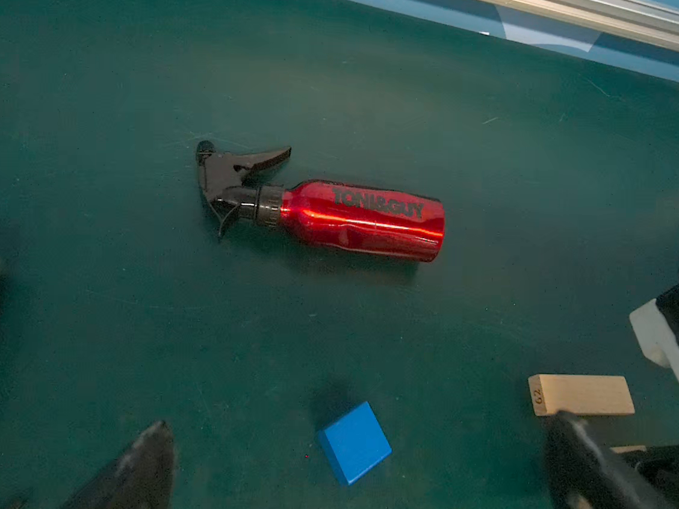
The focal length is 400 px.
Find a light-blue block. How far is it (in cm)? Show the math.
Pixel: (356, 444)
Edges: (330, 461), (380, 427)
Size in the image = √((380 − 330)² + (461 − 427)²) = 60 px
True size ≈ 3.2 cm
Distance from the camera = focal length × true size ÷ size in the image = 400 × 3.2 ÷ 60 = 21.3 cm
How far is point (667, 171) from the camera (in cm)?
45.6
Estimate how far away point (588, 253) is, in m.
0.371
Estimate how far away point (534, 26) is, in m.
0.483
